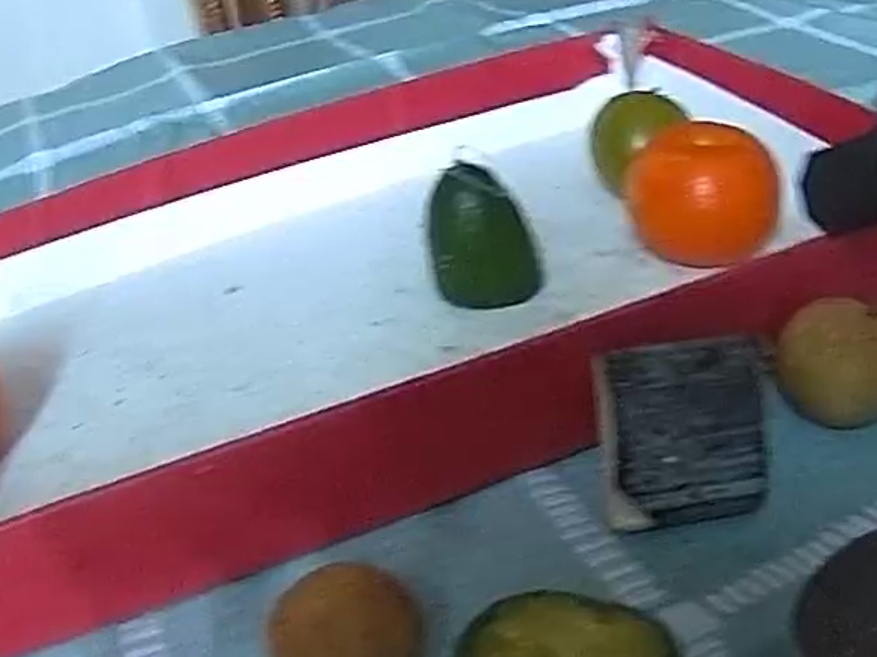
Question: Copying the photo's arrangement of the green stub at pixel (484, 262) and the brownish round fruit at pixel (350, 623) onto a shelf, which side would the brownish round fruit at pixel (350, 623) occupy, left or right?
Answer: left

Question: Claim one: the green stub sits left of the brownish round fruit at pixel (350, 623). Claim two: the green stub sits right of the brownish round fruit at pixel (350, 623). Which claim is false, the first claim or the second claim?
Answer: the first claim

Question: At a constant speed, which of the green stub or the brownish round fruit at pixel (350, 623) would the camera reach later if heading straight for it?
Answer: the green stub

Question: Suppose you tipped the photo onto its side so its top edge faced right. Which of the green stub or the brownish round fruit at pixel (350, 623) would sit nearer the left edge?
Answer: the brownish round fruit

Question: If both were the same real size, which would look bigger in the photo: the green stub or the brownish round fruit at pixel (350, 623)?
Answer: the brownish round fruit

